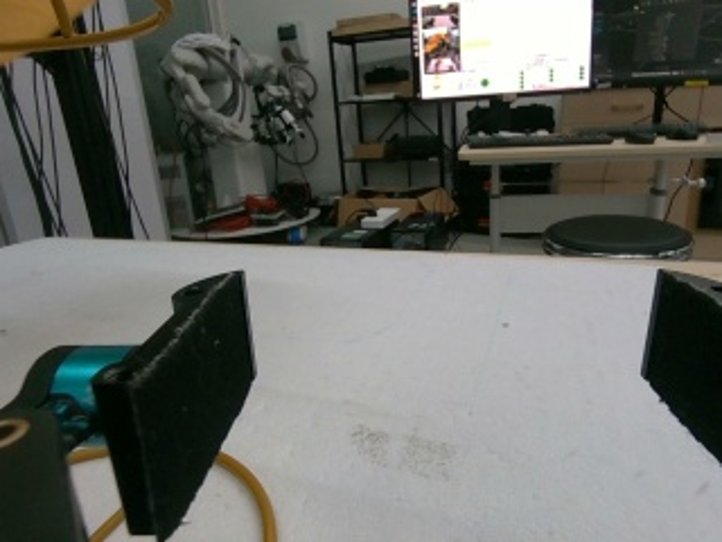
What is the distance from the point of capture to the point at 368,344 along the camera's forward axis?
1.125ft

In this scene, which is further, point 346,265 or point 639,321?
point 346,265

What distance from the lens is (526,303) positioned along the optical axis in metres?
0.385

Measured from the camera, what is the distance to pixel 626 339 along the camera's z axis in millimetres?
316

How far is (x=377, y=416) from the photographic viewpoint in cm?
26.4

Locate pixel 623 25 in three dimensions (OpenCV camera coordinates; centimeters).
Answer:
(86.9, -81.1, 155.1)

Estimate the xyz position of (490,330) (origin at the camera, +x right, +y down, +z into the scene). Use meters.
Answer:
(0.093, 0.043, 0.346)

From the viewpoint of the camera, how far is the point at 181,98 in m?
2.769

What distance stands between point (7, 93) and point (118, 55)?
0.757 meters

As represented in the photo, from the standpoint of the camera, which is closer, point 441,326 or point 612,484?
point 612,484

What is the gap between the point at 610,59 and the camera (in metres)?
1.598

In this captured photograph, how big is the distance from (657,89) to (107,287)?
1.852m

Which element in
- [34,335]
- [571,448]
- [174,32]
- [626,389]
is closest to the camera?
[571,448]

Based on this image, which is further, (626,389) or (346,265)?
(346,265)

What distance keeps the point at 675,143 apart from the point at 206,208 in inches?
104.64

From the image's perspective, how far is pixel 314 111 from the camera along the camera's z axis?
11.678 ft

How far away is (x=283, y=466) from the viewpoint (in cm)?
23.4

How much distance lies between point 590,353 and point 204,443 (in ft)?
0.937

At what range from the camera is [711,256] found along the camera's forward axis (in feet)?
7.270

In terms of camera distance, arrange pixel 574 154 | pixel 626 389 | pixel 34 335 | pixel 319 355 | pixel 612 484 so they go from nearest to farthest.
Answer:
pixel 612 484 → pixel 626 389 → pixel 319 355 → pixel 34 335 → pixel 574 154

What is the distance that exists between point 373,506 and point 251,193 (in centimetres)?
318.5

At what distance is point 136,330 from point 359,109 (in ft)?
10.896

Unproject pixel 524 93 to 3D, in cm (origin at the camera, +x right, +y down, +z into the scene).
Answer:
(57.1, -61.8, 166.8)
